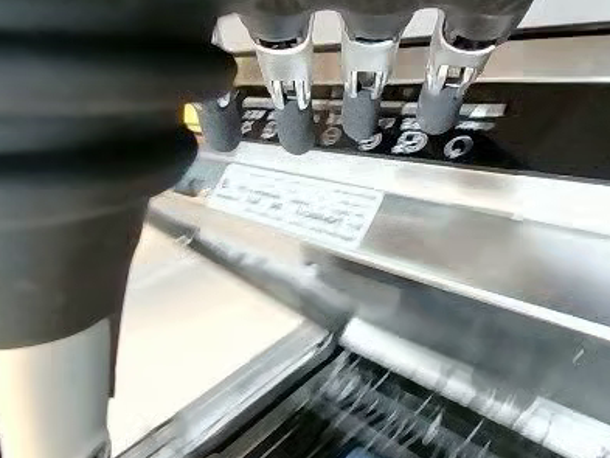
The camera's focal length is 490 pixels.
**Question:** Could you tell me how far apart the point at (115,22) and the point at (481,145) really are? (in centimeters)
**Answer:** 14.7 cm

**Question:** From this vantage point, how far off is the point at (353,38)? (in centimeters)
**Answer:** 13.3 cm

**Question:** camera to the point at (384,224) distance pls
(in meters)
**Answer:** 0.181 m

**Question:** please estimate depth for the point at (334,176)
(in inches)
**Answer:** 8.0 in

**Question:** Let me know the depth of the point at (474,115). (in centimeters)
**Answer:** 18.0 cm

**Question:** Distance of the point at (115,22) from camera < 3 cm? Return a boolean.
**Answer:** False

